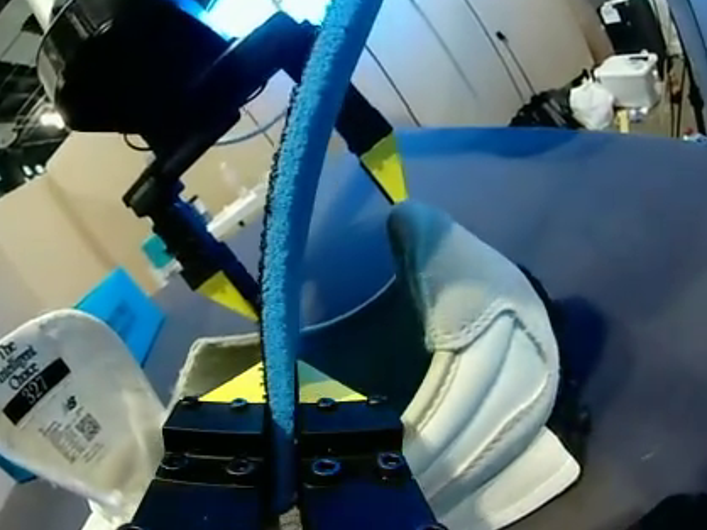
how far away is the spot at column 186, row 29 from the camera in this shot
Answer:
4.1 in.
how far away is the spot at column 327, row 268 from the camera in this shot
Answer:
16.5 in.
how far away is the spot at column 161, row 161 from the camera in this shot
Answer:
6.2 in.
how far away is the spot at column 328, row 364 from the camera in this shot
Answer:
10.8 in.
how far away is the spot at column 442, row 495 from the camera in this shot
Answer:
3.6 in.
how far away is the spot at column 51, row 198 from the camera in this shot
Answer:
78.3 in.
